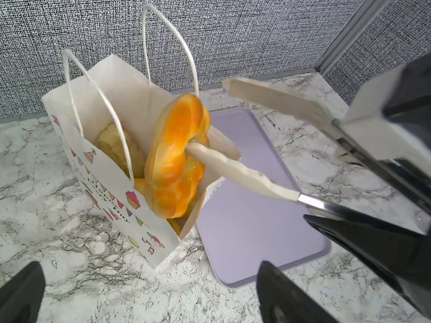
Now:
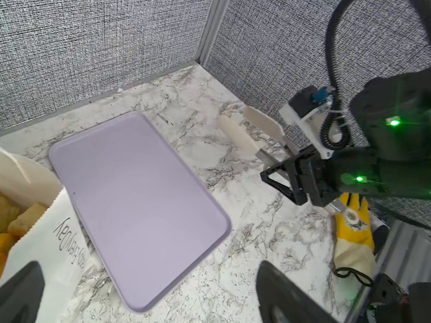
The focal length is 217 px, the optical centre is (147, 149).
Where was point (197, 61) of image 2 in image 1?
[317, 69]
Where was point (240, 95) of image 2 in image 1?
hidden
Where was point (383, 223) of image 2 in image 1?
out of view
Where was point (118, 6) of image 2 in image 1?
[258, 2]
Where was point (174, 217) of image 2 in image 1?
[269, 217]
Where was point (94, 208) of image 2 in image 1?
hidden
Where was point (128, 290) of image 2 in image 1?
[218, 264]
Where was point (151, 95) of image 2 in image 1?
hidden
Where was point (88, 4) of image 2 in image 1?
out of view
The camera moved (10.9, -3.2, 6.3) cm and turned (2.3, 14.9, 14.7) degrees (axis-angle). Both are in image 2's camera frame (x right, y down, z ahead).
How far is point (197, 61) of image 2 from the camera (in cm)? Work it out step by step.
Match in image 1: (317, 69)
Lens distortion: small, but non-square pixels can throw off triangulation
Estimated depth ≈ 86.3 cm
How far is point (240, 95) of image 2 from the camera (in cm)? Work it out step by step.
Match in image 1: hidden, so can't triangulate
Estimated depth ≈ 80.1 cm
